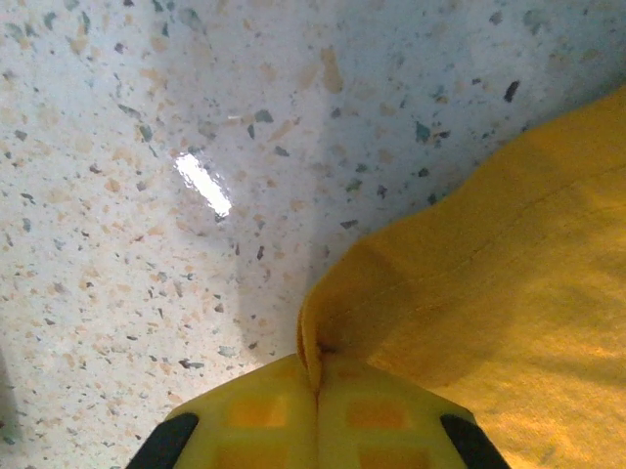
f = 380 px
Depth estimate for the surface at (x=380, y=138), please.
7.0 centimetres.
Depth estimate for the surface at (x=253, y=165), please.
7.5 centimetres.
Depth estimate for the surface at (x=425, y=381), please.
8.7 centimetres.
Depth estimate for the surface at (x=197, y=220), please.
8.1 centimetres.
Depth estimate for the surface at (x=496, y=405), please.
8.7 centimetres.
